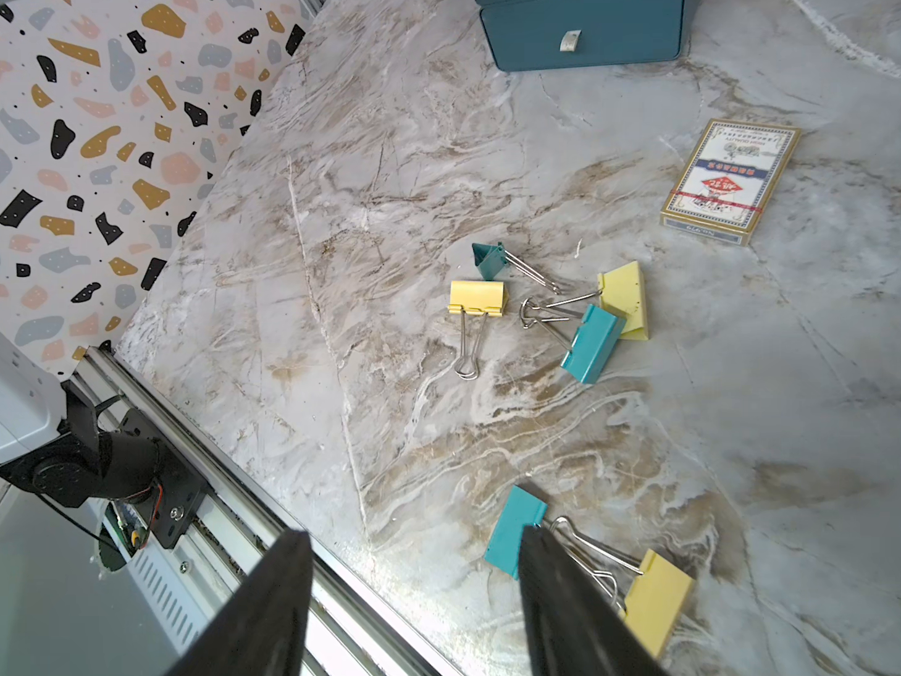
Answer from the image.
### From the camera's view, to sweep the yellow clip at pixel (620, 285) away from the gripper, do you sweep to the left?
no

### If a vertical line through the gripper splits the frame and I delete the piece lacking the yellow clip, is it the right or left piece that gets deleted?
left

